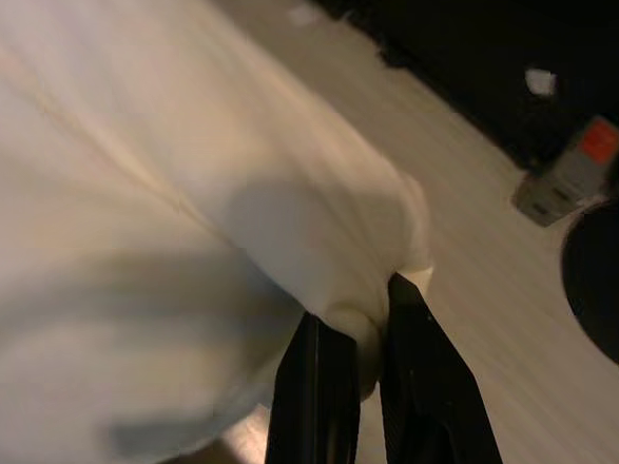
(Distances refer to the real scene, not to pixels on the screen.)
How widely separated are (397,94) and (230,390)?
2.684 ft

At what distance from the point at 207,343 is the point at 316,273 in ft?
0.115

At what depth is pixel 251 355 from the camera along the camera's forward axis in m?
0.095

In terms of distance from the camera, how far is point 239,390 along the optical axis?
94mm

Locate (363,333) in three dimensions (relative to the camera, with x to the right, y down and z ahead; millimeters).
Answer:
(9, 18, 75)

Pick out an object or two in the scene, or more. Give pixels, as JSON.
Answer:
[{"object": "orange-labelled box", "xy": [573, 179]}]

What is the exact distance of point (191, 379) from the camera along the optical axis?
99 mm

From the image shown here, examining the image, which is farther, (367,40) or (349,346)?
(367,40)

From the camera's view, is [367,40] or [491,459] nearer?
[491,459]

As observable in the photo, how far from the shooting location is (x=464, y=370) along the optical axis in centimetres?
7.3

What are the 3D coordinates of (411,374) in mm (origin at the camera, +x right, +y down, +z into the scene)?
(17, 24, 71)

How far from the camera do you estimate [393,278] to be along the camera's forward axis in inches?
3.00

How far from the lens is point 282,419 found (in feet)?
0.214

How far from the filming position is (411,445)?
0.231 feet

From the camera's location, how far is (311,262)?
85 mm

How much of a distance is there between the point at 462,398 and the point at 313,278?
3.2cm

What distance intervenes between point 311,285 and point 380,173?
0.034 meters
